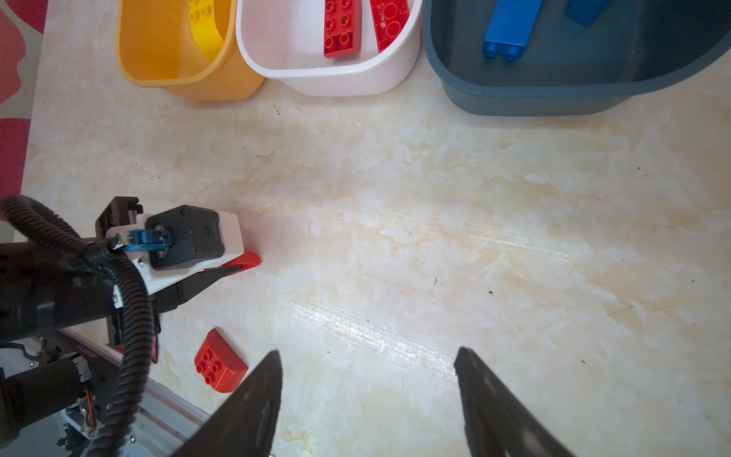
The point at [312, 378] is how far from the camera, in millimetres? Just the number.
266
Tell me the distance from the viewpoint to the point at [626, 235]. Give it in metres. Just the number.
0.188
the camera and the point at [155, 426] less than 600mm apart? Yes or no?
Yes
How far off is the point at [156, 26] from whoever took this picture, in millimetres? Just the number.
303
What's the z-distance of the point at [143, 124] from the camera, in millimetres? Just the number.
357
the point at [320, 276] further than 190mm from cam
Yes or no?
Yes
